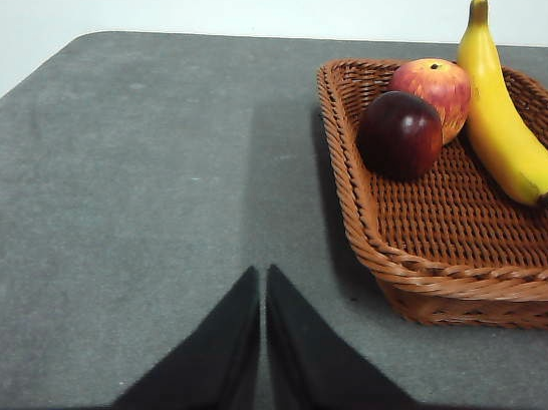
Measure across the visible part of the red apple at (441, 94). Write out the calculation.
Real size ≈ 6.7 cm
Opposite edges: (409, 61), (466, 119)
Apparent size = √((466 − 409)² + (119 − 61)²) = 81 px
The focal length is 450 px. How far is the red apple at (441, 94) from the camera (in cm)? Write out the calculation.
Depth = focal length × real size ÷ apparent size = 450 × 6.7 ÷ 81 = 37.2 cm
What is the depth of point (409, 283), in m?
0.20
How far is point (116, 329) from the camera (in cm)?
24.3
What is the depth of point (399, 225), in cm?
31.2
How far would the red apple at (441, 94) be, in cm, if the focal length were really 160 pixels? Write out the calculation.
Depth = focal length × real size ÷ apparent size = 160 × 6.7 ÷ 81 = 13.2 cm
